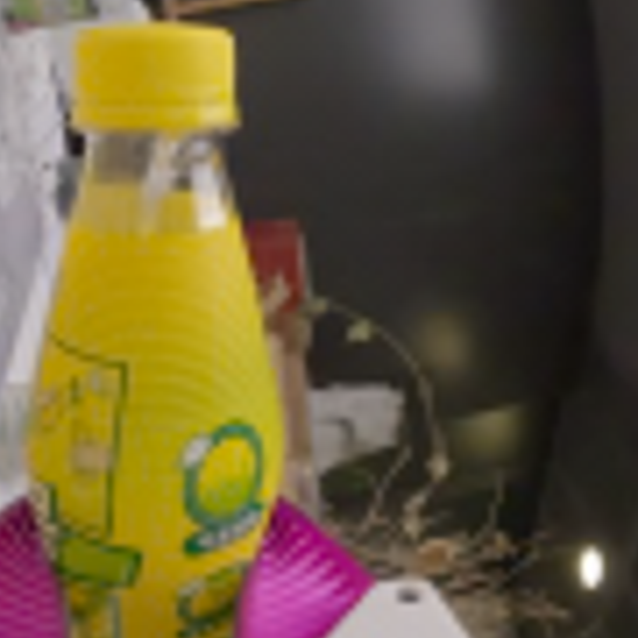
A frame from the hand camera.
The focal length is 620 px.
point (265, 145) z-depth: 2360 millimeters.
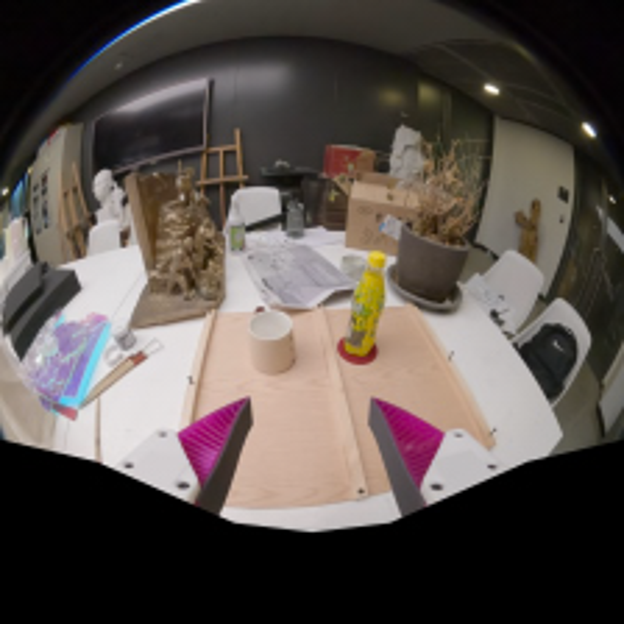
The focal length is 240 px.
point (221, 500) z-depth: 78 millimeters.
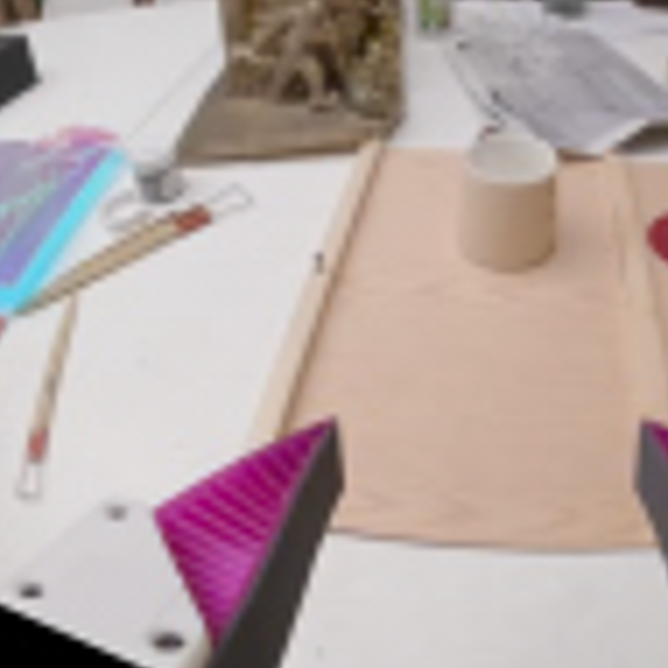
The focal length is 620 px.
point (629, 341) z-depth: 458 millimeters.
